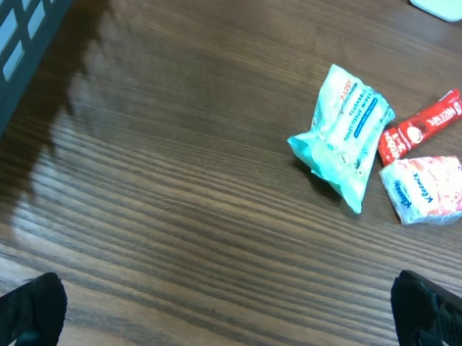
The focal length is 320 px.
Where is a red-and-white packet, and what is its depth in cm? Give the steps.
Location: (400, 138)
Opposite edges: (414, 116), (428, 138)
Size in pixels = √((428 − 414)² + (138 − 116)²) = 26 px
Real size ≈ 2.7 cm
Distance = focal length × real size / size in pixels = 320 × 2.7 / 26 = 33.2 cm
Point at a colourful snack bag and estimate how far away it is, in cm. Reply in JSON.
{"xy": [337, 146], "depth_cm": 25.9}
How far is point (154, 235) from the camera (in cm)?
22.6
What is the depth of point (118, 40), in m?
0.29
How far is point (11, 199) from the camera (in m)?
0.21
